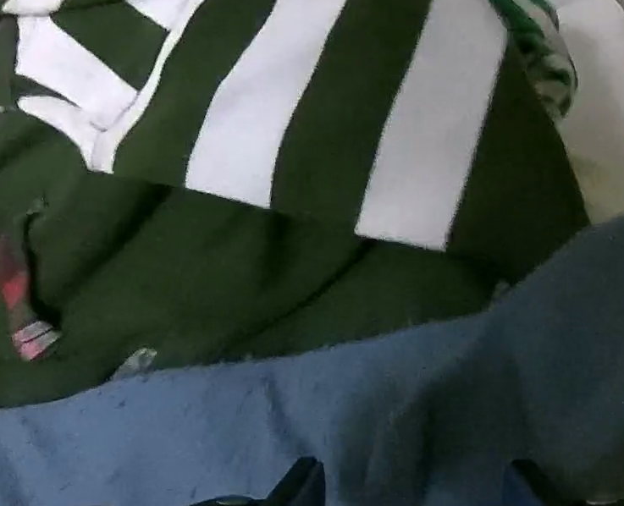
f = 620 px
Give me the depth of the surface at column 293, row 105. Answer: About 20.5 cm.
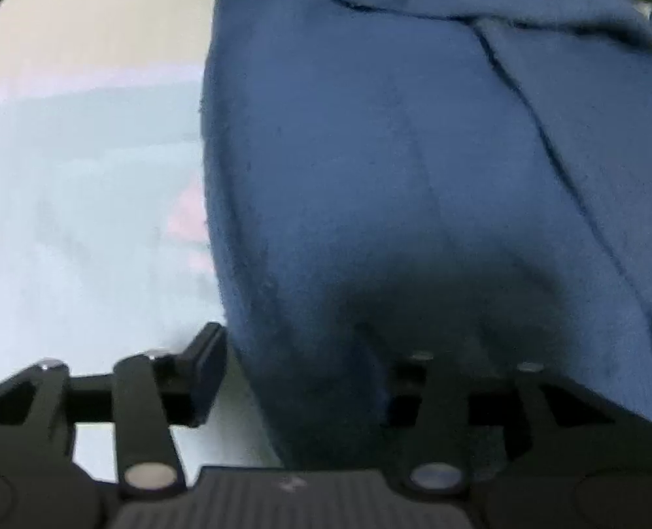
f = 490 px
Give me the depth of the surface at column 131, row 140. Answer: About 21.7 cm.
